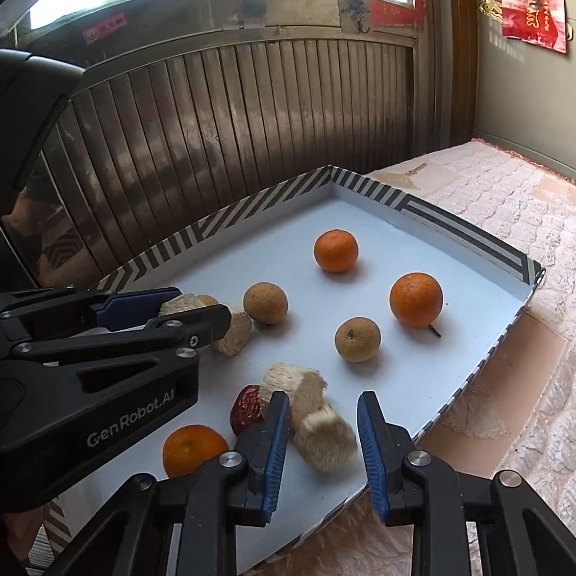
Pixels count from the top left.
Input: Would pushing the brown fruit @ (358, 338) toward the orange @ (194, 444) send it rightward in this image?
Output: no
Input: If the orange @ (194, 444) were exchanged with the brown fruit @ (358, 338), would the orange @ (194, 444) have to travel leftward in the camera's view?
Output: no
